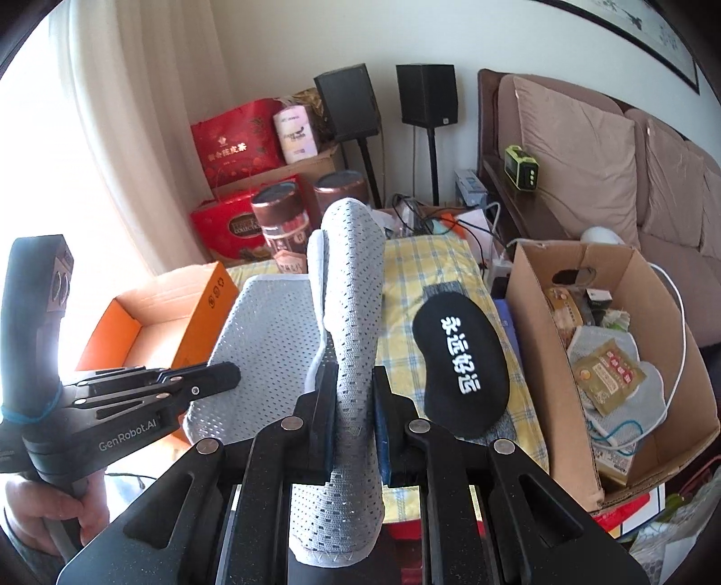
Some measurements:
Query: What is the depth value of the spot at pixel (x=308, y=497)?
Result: 91 millimetres
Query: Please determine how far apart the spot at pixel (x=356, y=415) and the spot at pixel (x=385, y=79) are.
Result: 1052 millimetres
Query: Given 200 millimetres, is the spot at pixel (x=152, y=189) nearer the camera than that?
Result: no
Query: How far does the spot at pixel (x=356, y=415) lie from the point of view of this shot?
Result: 93 millimetres
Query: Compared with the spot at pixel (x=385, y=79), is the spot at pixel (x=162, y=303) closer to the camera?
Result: yes
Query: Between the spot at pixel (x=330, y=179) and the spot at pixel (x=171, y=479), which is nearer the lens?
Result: the spot at pixel (x=171, y=479)
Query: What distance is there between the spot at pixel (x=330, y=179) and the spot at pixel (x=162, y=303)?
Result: 367 millimetres
